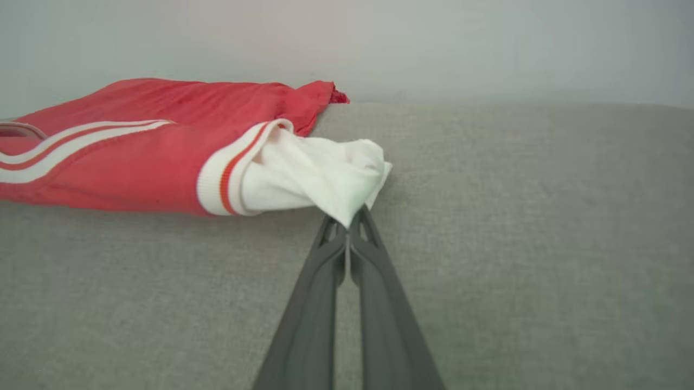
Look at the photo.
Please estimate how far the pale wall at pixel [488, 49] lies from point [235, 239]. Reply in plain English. approx 37.4 cm
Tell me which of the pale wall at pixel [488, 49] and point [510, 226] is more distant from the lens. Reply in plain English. The pale wall at pixel [488, 49], by depth.
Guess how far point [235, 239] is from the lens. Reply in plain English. I'd estimate 16.4 cm.
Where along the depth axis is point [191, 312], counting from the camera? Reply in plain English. About 13.9 cm from the camera.
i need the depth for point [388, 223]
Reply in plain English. Point [388, 223] sits about 16.3 cm away.
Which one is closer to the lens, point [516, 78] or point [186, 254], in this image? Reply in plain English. Point [186, 254] is closest.
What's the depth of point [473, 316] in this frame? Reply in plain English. Its depth is about 12.7 cm.
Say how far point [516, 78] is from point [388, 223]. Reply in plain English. The distance is about 34.1 cm.
